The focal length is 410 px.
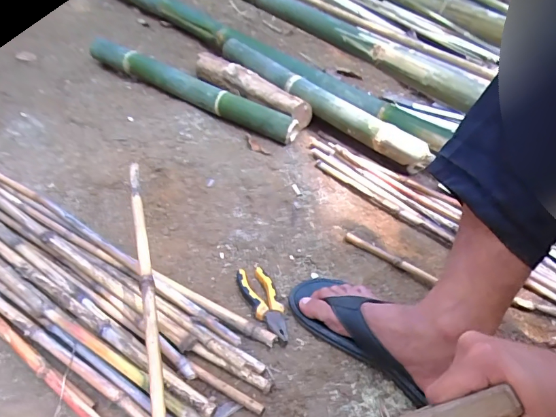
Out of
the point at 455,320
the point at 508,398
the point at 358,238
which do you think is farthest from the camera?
the point at 358,238

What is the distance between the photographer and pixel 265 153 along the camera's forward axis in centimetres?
91.5

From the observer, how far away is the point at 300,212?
795mm

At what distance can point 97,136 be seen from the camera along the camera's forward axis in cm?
89.0

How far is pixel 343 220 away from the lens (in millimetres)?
791

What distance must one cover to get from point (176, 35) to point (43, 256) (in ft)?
3.724

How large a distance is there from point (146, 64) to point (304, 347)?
0.880m

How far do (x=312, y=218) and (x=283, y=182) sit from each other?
11.4cm

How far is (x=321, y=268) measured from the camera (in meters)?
0.703

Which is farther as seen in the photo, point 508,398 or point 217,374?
point 217,374

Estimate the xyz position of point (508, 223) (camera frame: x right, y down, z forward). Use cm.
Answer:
(24.7, 1.6, 43.3)

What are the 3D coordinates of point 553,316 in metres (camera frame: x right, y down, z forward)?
(0.448, 0.176, 0.658)

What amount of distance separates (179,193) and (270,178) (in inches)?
7.58

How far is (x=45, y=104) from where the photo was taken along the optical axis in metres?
0.991

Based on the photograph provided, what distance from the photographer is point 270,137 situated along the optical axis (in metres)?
0.948

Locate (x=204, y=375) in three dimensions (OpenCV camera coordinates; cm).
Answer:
(-8.7, 19.9, 48.1)

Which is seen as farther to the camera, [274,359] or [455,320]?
[274,359]

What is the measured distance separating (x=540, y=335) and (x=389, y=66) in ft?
2.146

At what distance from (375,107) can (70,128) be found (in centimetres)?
72.8

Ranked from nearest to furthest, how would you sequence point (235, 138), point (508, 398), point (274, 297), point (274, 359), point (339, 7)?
1. point (508, 398)
2. point (274, 359)
3. point (274, 297)
4. point (235, 138)
5. point (339, 7)

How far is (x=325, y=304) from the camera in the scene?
0.554 m

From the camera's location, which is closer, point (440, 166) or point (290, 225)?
point (440, 166)

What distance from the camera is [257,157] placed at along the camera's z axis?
0.901 meters
